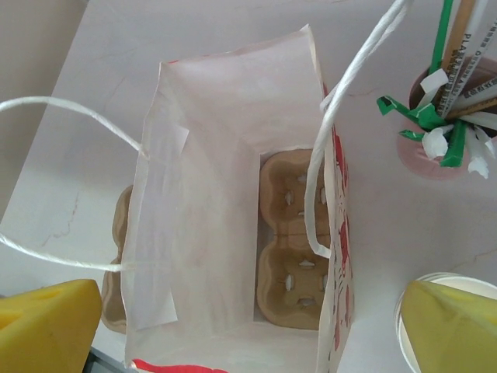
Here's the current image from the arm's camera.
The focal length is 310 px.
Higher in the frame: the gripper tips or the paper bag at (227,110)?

the paper bag at (227,110)

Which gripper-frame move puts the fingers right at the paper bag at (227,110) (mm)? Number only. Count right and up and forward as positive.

-23, 4, 230

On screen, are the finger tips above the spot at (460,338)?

yes

